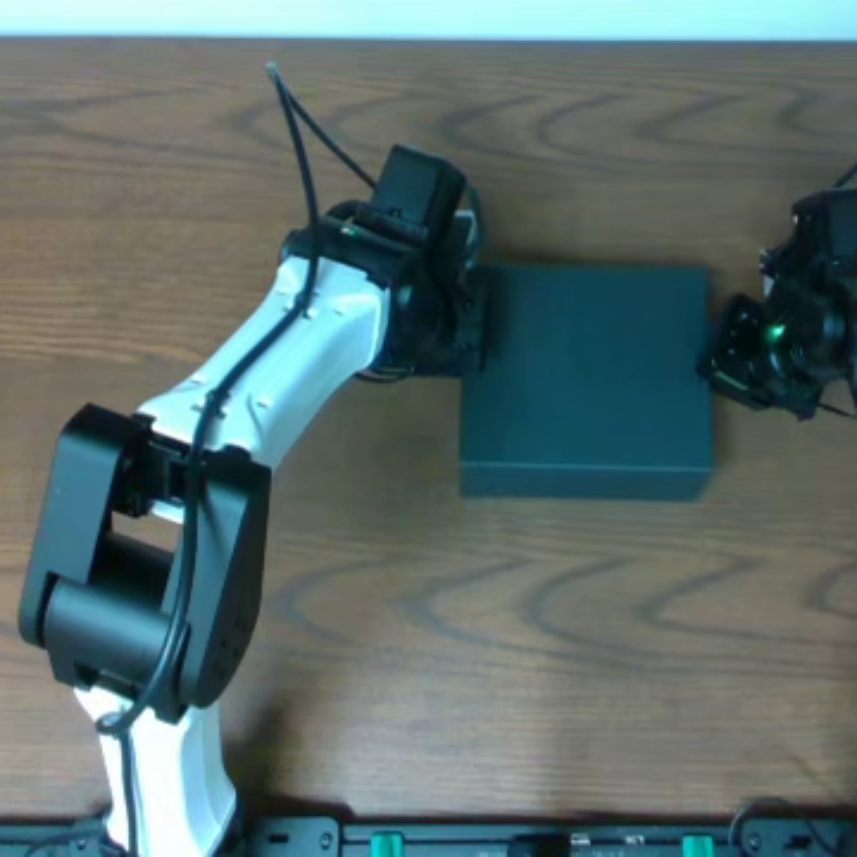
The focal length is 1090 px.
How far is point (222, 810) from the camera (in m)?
0.673
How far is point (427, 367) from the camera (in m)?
0.817
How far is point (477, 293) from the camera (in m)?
0.814
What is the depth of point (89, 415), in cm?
48.6
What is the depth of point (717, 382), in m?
0.843
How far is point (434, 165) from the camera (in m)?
0.705
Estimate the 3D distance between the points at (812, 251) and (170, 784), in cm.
53.2
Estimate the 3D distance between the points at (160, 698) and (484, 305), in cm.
40.3
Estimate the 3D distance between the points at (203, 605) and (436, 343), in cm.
35.0
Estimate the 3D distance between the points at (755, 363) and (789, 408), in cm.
5.0
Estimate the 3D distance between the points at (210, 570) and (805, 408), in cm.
52.4
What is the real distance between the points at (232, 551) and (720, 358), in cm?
45.7
